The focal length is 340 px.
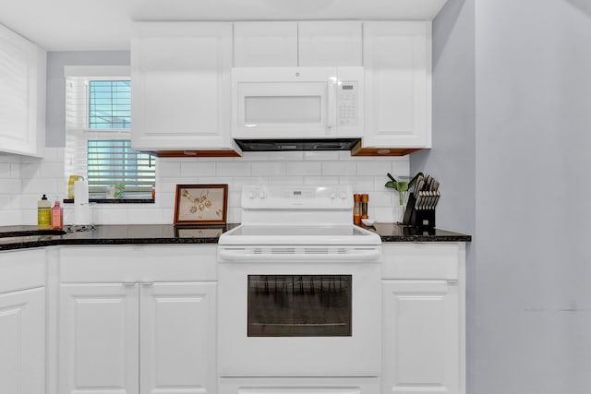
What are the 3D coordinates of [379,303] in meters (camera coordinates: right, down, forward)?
(0.41, 0.52, 1.67)

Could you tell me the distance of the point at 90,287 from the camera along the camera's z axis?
169 centimetres

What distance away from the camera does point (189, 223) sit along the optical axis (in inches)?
90.6

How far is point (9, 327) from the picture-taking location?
5.11ft

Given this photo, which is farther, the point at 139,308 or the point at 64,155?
the point at 64,155

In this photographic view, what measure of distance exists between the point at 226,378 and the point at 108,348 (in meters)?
0.60

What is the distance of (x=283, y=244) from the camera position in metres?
1.64

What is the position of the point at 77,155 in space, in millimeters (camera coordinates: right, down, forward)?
(-1539, -293, 2414)

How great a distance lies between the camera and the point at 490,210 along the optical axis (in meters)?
1.57

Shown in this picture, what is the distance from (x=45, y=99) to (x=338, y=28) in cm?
203

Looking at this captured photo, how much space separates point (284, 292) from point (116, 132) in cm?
169

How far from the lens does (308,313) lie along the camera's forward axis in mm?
1671

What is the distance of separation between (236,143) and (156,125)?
472mm

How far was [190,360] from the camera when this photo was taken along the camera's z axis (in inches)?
66.9

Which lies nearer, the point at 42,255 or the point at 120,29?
the point at 42,255

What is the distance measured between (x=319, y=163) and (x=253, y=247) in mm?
920

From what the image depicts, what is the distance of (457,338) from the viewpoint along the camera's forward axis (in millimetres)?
1710

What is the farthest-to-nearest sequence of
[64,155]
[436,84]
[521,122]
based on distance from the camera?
1. [64,155]
2. [436,84]
3. [521,122]

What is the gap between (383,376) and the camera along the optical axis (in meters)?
1.71

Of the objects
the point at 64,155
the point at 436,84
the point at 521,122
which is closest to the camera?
the point at 521,122

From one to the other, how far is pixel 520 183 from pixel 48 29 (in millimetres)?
2756

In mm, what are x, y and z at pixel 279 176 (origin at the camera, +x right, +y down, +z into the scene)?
(-110, -139, 2340)
